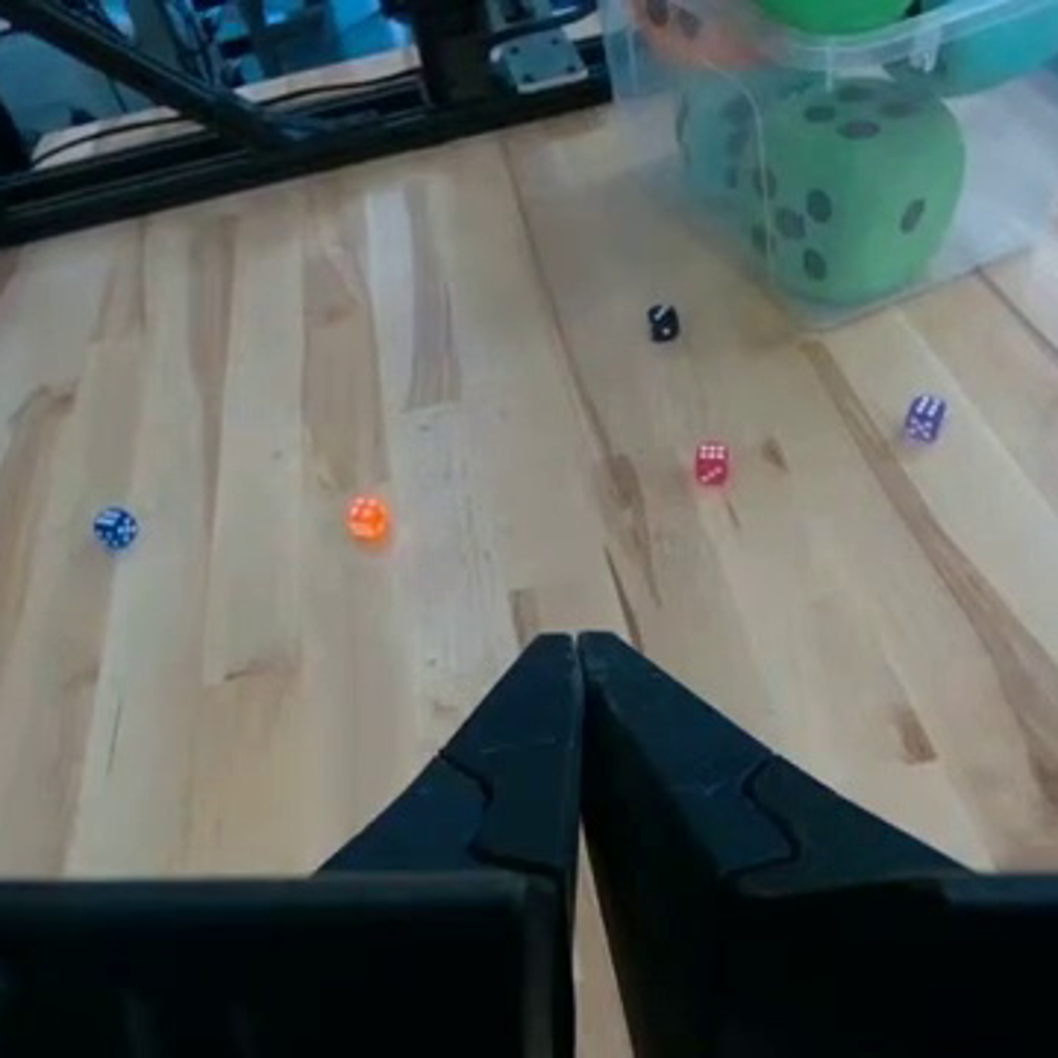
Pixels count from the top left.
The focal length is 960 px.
The 3D distance between the orange die @ (365, 509) and the tiny red die @ (712, 456) comes to 15.7cm.
To grasp the bright green die @ (853, 189), the gripper must open about 9.5cm.
Looking through the camera, the bright green die @ (853, 189) is about 42.6cm away.
